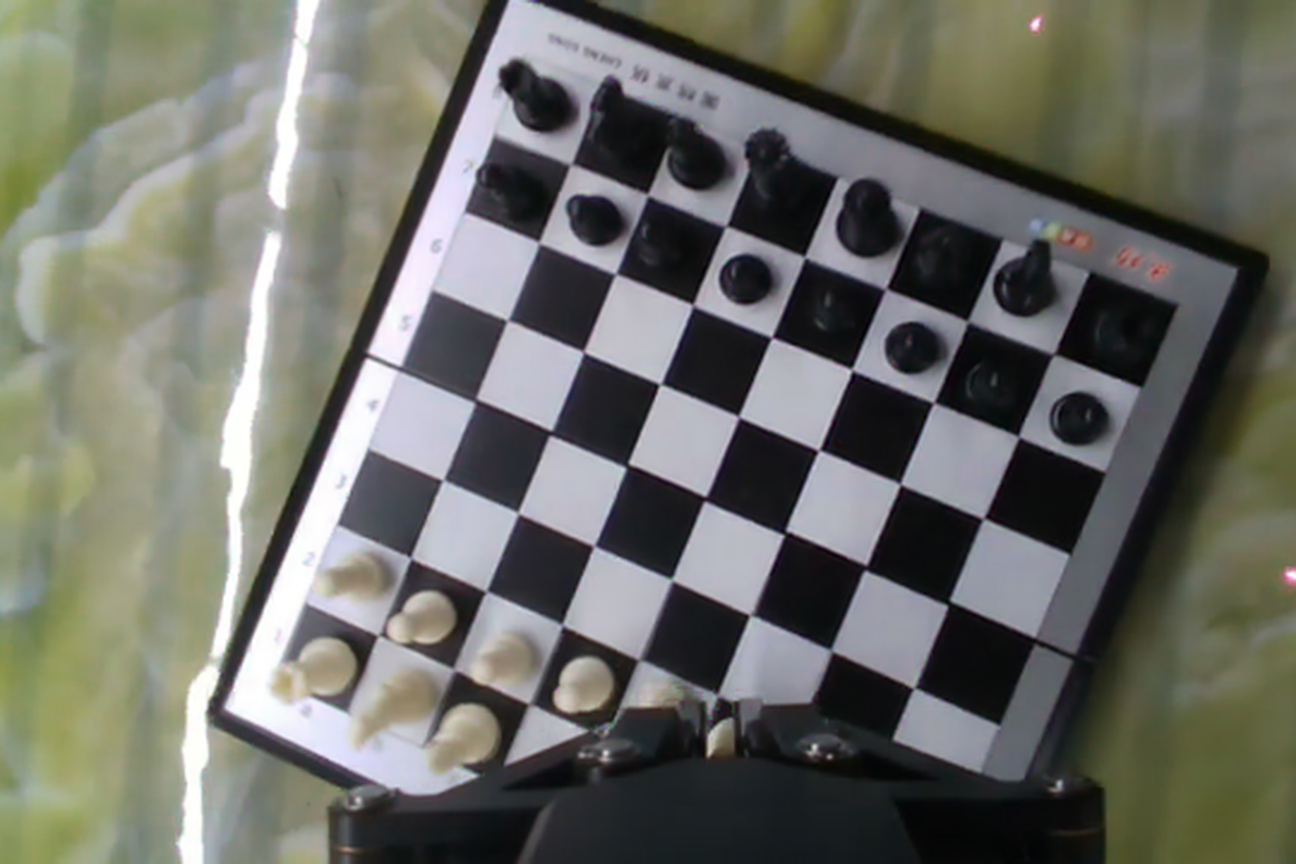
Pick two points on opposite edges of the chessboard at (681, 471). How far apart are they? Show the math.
True span ≈ 20.8 cm
Endpoints: (357, 340), (1102, 641)
Span in pixels = √((1102 - 357)² + (641 - 340)²) = 804 px
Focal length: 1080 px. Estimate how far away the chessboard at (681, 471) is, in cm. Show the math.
Distance = focal length · true span / span in pixels = 1080 · 20.8 / 804 = 27.9 cm
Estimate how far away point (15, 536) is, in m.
0.32
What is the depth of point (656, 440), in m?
0.28
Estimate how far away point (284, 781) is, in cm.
30.7
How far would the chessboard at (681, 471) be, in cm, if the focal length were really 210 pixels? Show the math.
Distance = focal length · true span / span in pixels = 210 · 20.8 / 804 = 5.4 cm
